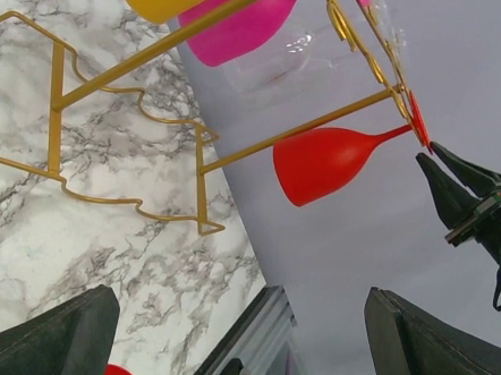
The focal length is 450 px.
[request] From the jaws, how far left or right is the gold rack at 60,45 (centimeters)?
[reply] Probably 19.9 centimeters to the left.
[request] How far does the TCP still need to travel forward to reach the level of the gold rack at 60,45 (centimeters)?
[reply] 36.7 centimeters in the pointing direction.
